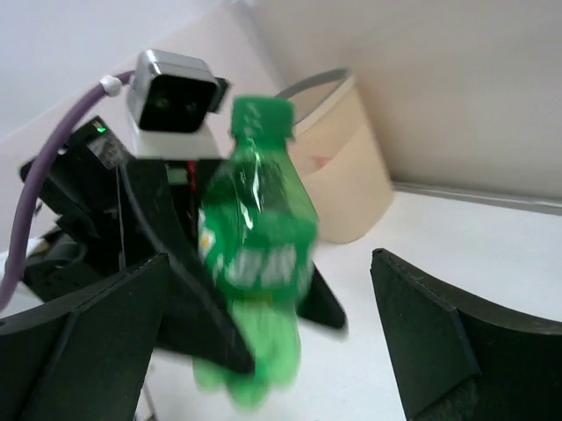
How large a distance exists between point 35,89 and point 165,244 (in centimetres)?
73.5

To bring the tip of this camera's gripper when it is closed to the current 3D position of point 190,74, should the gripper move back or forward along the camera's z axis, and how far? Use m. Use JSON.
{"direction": "forward", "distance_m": 0.054}

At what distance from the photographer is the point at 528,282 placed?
0.486 meters

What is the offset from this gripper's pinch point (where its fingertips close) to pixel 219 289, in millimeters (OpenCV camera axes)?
(-24, 16, 12)

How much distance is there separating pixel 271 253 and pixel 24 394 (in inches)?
4.00

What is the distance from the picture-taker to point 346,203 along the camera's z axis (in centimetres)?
70.5

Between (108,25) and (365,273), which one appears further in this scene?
(108,25)

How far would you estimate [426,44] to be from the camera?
1.866 ft

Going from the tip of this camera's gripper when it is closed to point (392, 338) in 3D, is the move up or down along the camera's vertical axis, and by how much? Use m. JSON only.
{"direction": "down", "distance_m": 0.025}

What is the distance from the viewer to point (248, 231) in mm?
155

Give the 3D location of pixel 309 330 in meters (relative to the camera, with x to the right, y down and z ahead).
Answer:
(0.049, 0.213, 0.629)

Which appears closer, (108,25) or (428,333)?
(428,333)

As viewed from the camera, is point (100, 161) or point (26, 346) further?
point (100, 161)

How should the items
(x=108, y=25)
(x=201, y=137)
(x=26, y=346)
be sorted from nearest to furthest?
(x=26, y=346), (x=201, y=137), (x=108, y=25)

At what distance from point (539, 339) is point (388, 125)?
0.771 m

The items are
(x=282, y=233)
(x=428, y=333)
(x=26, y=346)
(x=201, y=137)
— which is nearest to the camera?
(x=26, y=346)

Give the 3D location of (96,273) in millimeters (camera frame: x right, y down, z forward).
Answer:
(-140, 45, 259)

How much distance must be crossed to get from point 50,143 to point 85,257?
0.086 meters

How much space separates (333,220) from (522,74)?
0.398 meters

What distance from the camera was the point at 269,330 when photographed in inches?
6.32

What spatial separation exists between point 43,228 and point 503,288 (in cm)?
82.8

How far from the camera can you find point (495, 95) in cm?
54.2

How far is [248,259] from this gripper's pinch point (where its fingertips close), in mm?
12

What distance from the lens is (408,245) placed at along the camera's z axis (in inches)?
26.04

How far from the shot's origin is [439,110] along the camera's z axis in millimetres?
640

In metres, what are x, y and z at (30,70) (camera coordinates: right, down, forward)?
(-0.501, -0.283, 0.680)

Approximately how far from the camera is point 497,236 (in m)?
0.571
